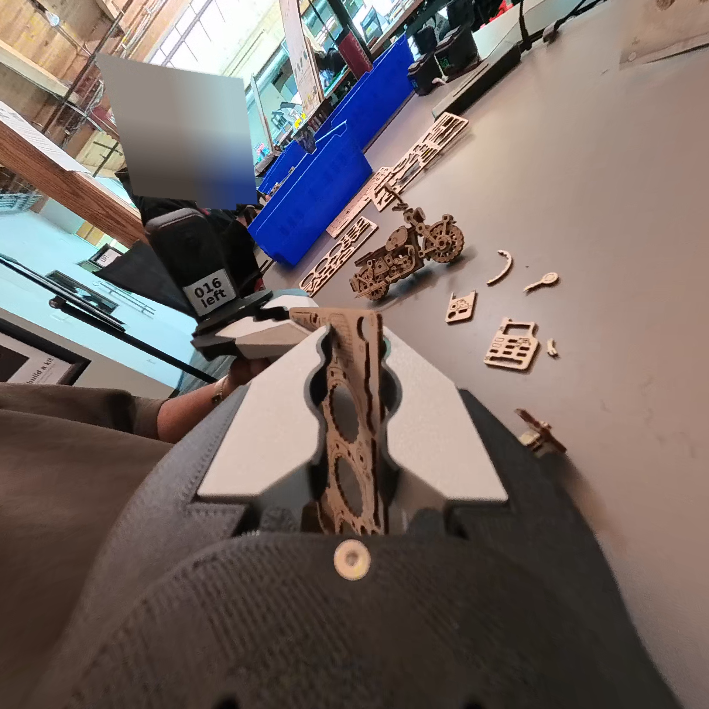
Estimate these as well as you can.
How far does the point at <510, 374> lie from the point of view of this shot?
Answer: 18.5 cm
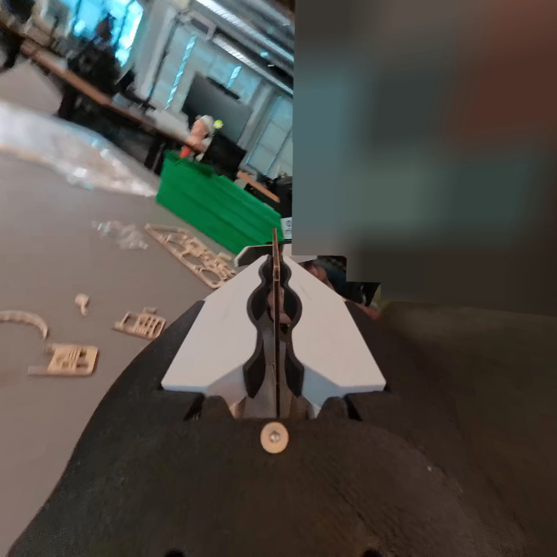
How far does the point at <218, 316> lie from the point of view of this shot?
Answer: 8.7 cm
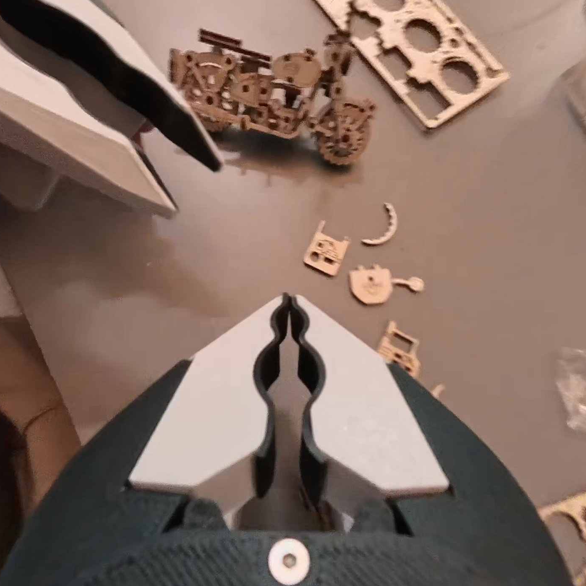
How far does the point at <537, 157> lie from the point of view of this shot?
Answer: 28.0 cm
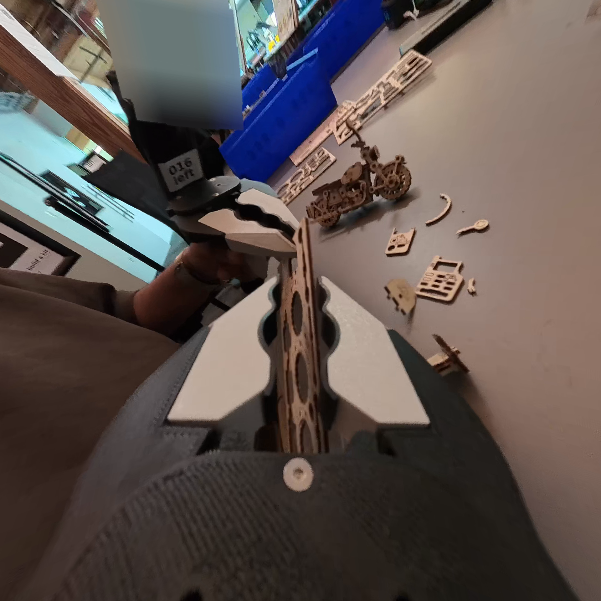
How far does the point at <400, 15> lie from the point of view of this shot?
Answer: 58.2 cm
